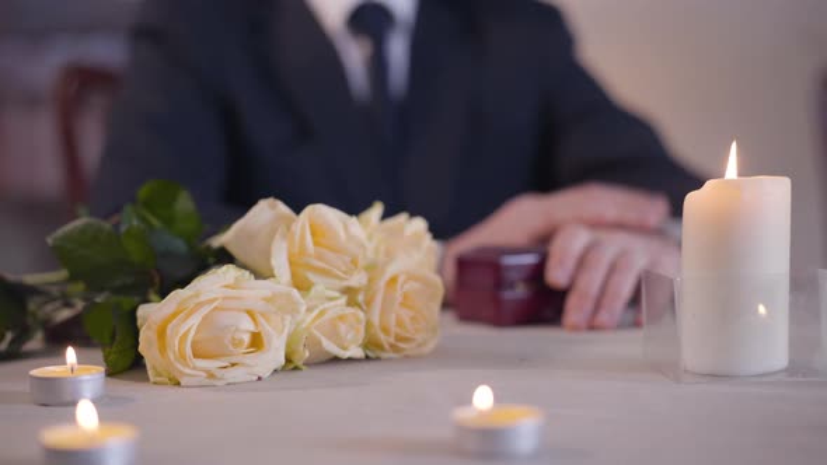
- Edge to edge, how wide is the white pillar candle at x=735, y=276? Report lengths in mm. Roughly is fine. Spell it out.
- Fifty-two millimetres
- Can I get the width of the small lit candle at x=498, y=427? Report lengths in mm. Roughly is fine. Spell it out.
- Thirty-five millimetres
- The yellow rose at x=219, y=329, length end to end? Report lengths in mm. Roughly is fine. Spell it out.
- Eighty-four millimetres
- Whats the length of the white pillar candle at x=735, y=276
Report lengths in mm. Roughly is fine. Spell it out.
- One hundred thirteen millimetres
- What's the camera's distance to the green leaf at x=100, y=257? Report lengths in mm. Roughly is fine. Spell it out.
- Seven hundred sixty-one millimetres
